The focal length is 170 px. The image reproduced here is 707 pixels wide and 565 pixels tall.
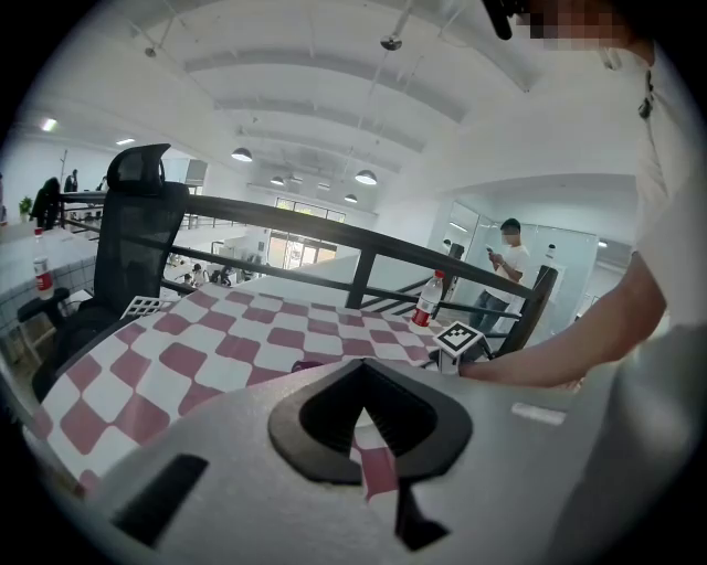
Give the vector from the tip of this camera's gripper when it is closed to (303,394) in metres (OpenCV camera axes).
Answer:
(-0.032, -0.002, -0.045)

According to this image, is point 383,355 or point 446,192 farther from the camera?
point 446,192

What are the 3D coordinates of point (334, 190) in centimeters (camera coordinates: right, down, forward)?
(-83.3, -322.9, 545.4)

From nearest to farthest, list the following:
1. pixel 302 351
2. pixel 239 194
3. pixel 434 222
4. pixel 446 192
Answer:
pixel 302 351, pixel 446 192, pixel 434 222, pixel 239 194

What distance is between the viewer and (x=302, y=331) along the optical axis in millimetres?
415

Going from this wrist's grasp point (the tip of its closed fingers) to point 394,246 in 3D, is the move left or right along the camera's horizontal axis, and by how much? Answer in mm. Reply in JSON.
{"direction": "right", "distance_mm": 141}

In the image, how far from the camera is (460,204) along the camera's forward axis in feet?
11.618

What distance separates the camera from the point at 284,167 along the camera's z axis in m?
4.807

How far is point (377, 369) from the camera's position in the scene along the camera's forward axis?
0.091 meters

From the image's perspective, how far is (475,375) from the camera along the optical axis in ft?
0.649

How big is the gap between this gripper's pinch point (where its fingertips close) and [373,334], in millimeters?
400

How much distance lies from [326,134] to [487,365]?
5.053 m

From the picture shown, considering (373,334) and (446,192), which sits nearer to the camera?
(373,334)

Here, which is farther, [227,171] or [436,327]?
[227,171]

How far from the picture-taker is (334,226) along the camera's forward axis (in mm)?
590

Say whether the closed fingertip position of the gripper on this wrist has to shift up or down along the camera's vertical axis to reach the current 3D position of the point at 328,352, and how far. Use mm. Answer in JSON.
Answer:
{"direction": "down", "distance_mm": 113}

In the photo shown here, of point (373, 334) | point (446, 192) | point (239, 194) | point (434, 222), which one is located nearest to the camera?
point (373, 334)

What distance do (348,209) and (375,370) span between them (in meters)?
6.214

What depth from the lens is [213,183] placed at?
3.453m

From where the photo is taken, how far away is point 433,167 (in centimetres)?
296.7

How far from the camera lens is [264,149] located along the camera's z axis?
3859mm

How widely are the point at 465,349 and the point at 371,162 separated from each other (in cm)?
540.7

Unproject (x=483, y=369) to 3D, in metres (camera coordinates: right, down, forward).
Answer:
(0.189, 0.133, 0.200)

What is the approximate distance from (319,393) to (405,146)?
4906mm

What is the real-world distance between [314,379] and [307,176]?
648.3 centimetres

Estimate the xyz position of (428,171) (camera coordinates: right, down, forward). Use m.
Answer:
(1.558, -2.443, 3.160)

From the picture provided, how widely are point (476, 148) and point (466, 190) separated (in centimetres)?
71.0
